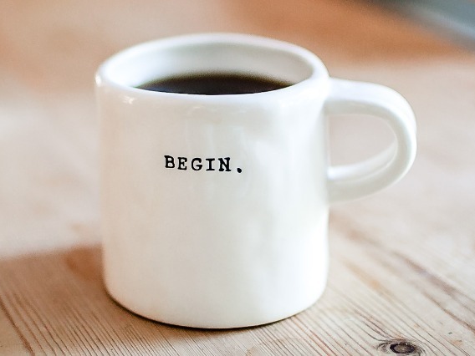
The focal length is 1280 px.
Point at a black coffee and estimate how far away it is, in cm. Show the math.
Pixel: (214, 83)
Endpoints: (137, 87), (292, 83)
Apparent size = √((292 − 137)² + (87 − 83)²) = 155 px
True size ≈ 6.0 cm
Distance from the camera = focal length × true size / apparent size = 1280 × 6.0 / 155 = 49.5 cm
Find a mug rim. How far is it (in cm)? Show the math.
Pixel: (216, 38)
Endpoints: (102, 64), (324, 66)
Apparent size = √((324 − 102)² + (66 − 64)²) = 222 px
True size ≈ 8.6 cm
Distance from the camera = focal length × true size / apparent size = 1280 × 8.6 / 222 = 49.6 cm
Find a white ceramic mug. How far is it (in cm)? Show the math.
Pixel: (239, 200)
Endpoints: (121, 302), (324, 68)
Apparent size = √((324 − 121)² + (302 − 68)²) = 310 px
True size ≈ 11.4 cm
Distance from the camera = focal length × true size / apparent size = 1280 × 11.4 / 310 = 47.1 cm
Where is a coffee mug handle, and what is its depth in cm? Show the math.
Pixel: (382, 160)
Endpoints: (369, 194), (374, 83)
Apparent size = √((374 − 369)² + (194 − 83)²) = 111 px
True size ≈ 4.0 cm
Distance from the camera = focal length × true size / apparent size = 1280 × 4.0 / 111 = 46.1 cm
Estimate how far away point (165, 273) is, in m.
0.476
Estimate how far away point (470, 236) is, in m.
0.555
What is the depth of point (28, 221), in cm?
58.5
